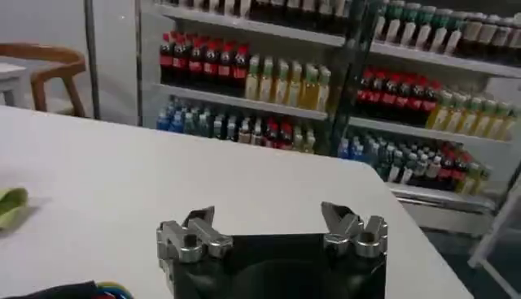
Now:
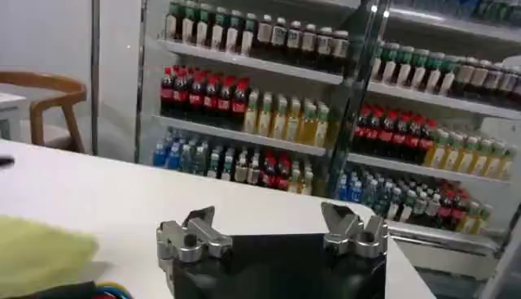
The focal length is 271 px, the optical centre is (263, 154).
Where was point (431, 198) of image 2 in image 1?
[432, 160]
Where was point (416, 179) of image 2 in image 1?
[418, 141]
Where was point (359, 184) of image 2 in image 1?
[361, 147]
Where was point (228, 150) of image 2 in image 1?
[230, 117]
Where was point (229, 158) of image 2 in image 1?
[232, 125]
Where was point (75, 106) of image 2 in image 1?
[75, 77]
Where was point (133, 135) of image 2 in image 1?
[135, 104]
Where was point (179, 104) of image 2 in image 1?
[179, 71]
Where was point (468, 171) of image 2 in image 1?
[470, 133]
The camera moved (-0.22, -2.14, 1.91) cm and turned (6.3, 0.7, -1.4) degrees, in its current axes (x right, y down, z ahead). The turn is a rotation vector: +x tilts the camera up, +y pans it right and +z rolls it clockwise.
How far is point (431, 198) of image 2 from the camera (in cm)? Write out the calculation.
In image 1: (432, 160)
Lens distortion: small
Corrected for the turn = (432, 160) rotated by (-6.3, -0.7, 1.4) degrees = (428, 194)
Shift in y = 194 - 198 = -4 px, too small to triangulate
Depth by eye: about 144.5 cm
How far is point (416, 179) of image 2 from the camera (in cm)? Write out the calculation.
In image 1: (418, 141)
Lens distortion: small
Corrected for the turn = (418, 141) rotated by (-6.3, -0.7, 1.4) degrees = (414, 175)
Shift in y = 175 - 179 = -4 px, too small to triangulate
Depth by eye: about 161.8 cm
